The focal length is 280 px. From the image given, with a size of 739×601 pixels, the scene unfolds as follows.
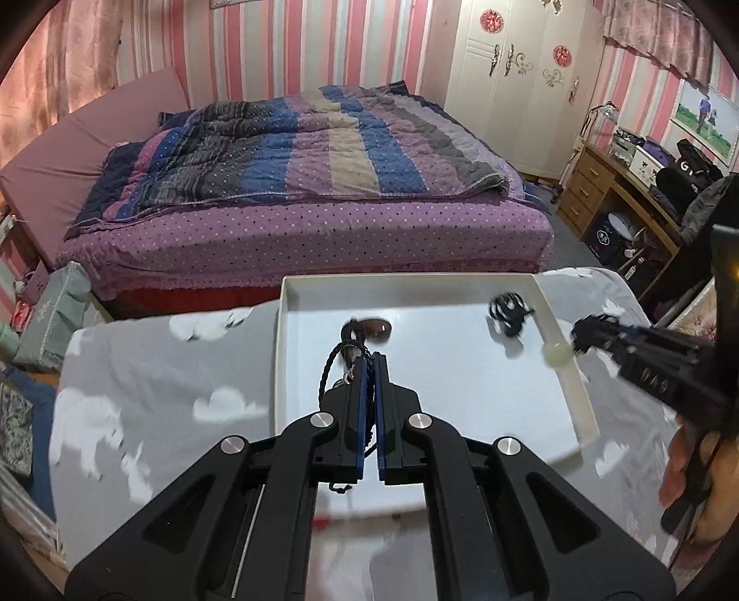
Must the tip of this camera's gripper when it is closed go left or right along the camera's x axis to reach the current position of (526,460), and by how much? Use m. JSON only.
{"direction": "right", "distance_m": 0.041}

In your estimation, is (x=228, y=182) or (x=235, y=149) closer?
(x=228, y=182)

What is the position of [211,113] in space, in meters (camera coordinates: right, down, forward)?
(-0.888, -1.023, 1.190)

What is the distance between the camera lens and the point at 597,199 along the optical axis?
1.577 m

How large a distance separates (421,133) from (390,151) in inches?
13.95

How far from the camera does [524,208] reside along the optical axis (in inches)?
39.69

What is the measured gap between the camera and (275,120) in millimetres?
1196

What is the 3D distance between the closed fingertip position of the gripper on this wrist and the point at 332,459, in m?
0.066

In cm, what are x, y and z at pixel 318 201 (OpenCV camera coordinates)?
(-16.5, -30.9, 89.7)

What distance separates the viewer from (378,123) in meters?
1.339

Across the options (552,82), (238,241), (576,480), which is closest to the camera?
(576,480)

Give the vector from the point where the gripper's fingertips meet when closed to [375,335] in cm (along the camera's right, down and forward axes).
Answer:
(0.7, 0.8, 17.0)

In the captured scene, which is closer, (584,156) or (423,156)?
(423,156)

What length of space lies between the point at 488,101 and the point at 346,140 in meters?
1.498

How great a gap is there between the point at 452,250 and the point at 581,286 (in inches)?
25.16

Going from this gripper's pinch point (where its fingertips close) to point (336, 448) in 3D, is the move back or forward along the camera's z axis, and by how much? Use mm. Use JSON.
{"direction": "back", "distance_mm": 60}

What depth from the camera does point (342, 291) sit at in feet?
1.048

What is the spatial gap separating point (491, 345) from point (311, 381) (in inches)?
8.12

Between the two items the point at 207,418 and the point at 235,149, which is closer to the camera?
the point at 207,418

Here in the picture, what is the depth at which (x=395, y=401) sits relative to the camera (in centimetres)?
9.0

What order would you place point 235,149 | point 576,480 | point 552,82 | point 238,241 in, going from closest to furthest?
point 576,480 → point 238,241 → point 235,149 → point 552,82

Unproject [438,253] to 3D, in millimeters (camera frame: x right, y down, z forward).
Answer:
(253, -152, 1013)

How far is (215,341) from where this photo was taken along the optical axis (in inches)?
10.90

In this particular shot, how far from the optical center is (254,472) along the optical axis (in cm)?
6.1

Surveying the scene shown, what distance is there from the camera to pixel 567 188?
1.889 metres

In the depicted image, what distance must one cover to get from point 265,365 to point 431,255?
2.766 ft

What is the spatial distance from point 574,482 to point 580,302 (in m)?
0.283
